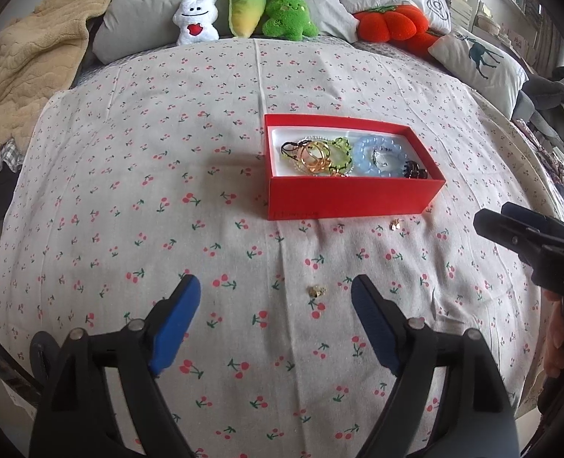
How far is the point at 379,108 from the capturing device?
33.2 cm

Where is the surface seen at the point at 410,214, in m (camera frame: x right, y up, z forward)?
(0.145, 0.015, 0.228)

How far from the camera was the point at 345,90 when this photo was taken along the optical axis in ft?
1.11

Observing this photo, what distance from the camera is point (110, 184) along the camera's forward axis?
0.687ft

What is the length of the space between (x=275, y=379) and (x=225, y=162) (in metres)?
0.21

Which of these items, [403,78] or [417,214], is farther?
[403,78]

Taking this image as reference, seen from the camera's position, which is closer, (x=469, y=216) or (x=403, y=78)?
(x=469, y=216)

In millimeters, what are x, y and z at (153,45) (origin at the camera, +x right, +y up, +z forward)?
(-385, 549, 437)

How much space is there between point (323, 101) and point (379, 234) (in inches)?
8.63

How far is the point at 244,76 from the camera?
33.1cm

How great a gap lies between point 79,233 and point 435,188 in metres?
0.38

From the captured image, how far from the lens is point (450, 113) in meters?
0.37

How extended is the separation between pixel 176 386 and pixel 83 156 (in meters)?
0.34

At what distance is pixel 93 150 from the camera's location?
242mm

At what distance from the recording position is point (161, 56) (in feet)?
1.03

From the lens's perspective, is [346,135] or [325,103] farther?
[325,103]

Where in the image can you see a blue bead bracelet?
(381, 158)

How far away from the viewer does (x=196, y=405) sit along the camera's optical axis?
0.395 feet

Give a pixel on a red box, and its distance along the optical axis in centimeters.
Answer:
[347, 198], 19.3 centimeters
